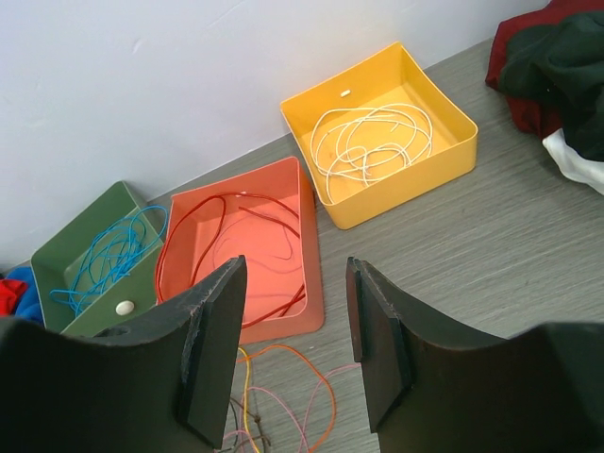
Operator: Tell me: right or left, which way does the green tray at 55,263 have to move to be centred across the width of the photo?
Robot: right
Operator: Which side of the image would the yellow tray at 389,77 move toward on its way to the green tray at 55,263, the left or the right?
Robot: left
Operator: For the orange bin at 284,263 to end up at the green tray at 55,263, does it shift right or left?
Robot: left
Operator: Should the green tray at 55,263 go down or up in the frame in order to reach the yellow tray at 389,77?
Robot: up
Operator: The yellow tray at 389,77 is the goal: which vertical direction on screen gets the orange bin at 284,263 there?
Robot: up
